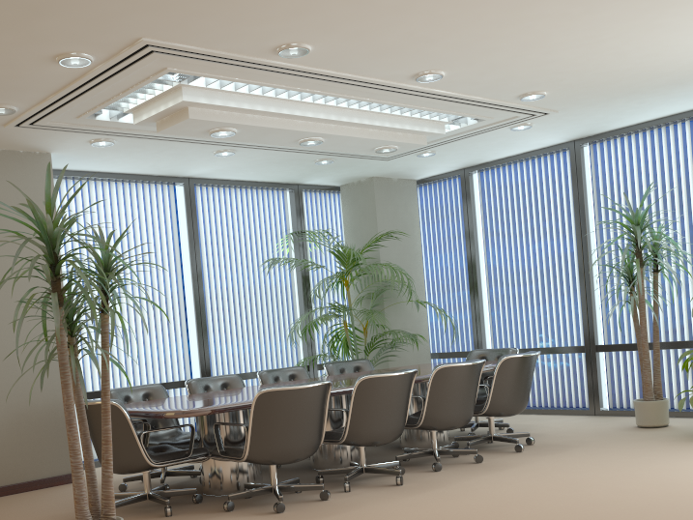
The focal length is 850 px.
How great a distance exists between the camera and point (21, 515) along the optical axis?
20.1 ft

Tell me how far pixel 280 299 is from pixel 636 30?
5566mm

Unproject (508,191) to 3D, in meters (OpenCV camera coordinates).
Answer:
(1.93, -0.79, 10.48)

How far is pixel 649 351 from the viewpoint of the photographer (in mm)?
8283

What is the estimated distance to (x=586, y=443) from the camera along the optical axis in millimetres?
7618

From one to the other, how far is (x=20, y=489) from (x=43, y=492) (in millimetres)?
224

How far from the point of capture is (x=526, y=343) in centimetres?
1029

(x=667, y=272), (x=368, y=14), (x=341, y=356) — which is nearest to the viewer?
(x=368, y=14)

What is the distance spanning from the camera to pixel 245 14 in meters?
5.04

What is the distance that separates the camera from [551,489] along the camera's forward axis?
5.73 meters

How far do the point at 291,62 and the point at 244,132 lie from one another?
120 cm

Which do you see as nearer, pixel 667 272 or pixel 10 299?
pixel 10 299

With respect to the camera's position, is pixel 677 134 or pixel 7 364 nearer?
pixel 7 364

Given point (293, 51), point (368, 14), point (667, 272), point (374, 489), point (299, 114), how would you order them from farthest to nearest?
point (667, 272) > point (299, 114) > point (374, 489) > point (293, 51) > point (368, 14)

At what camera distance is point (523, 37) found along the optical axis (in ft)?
19.7

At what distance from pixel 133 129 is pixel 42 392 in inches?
97.7

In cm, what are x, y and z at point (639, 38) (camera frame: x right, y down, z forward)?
(203, -152, 630)

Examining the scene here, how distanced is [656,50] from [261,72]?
2928 mm

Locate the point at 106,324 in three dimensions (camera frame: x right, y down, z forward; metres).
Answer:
(-1.11, 0.30, 3.89)

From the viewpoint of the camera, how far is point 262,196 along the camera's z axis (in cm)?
1055

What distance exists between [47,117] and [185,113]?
1.12 metres

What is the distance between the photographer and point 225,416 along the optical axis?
640cm

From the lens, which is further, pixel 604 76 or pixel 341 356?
pixel 341 356
